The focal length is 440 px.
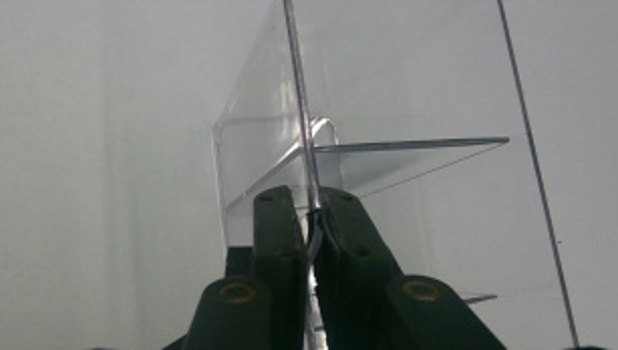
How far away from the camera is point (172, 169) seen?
180 mm

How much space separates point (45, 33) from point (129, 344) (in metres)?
0.132

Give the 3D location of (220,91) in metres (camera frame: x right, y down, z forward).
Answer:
(-0.041, -0.038, 0.198)

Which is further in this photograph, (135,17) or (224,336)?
(135,17)

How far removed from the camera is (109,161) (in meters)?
0.171

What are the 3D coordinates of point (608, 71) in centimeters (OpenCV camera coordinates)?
(18.7, -6.5, 29.9)

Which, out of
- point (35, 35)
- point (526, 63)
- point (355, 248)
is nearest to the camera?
point (355, 248)

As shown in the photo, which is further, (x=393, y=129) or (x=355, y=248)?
(x=393, y=129)

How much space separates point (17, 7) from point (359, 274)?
0.182 metres

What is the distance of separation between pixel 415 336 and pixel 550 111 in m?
0.250

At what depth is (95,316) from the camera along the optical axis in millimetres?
156

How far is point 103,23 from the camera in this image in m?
0.184

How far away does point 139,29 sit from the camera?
0.189 metres

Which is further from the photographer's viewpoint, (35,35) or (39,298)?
(35,35)

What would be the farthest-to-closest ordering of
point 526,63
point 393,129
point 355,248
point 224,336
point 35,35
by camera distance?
point 526,63 → point 393,129 → point 35,35 → point 355,248 → point 224,336

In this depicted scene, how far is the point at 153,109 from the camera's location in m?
0.183

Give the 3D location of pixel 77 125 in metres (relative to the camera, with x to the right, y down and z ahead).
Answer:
(-0.094, -0.020, 0.169)

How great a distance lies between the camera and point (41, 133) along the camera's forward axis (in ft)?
0.536

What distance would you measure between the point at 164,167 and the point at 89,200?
32mm

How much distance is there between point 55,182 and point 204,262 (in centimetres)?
6.7

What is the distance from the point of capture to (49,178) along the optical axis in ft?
0.527

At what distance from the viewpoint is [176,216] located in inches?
6.93

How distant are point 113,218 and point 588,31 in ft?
1.005
